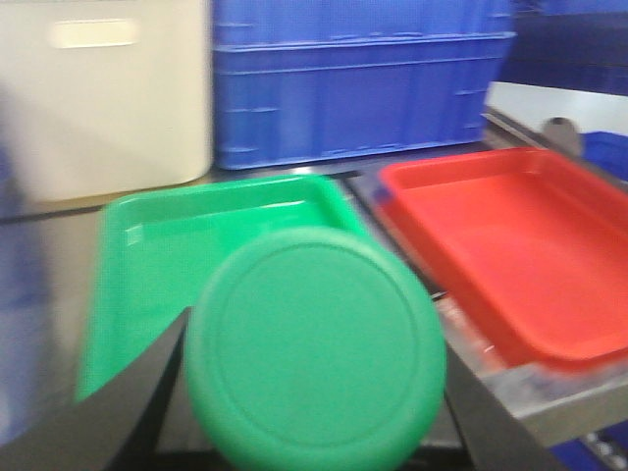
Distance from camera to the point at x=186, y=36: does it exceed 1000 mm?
no

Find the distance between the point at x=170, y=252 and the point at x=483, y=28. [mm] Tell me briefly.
510 mm or so.

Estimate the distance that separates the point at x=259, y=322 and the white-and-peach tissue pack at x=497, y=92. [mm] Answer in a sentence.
I can't answer that: there isn't a white-and-peach tissue pack in the photo.

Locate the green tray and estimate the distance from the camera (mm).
x=158, y=255, 506 mm

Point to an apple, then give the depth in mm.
I don't see any apple in this image.

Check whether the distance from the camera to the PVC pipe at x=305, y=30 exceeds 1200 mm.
There isn't a PVC pipe in this view.

